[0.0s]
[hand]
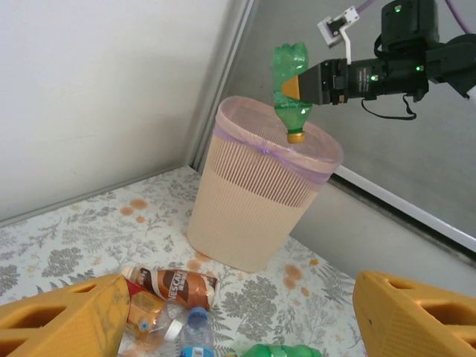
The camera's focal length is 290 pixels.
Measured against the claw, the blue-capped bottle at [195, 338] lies left.
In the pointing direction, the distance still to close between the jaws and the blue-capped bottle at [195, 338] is 23 cm.
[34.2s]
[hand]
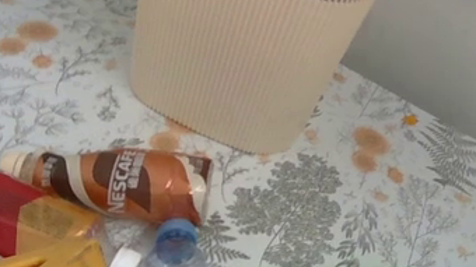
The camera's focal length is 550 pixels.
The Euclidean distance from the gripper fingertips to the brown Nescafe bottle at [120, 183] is 37 cm.
